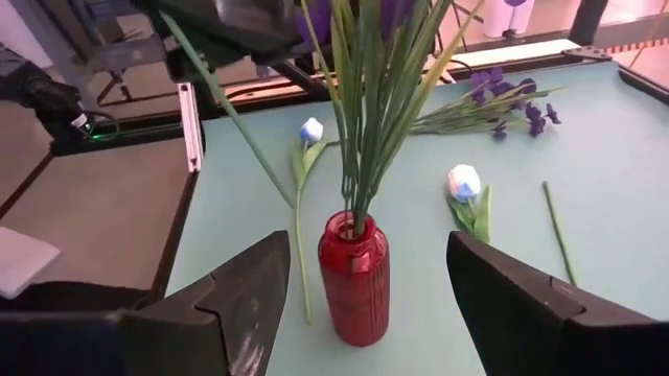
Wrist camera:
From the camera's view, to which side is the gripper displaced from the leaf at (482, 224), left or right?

Left.

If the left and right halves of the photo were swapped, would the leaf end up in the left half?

Yes.

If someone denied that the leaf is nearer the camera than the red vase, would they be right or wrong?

Right.

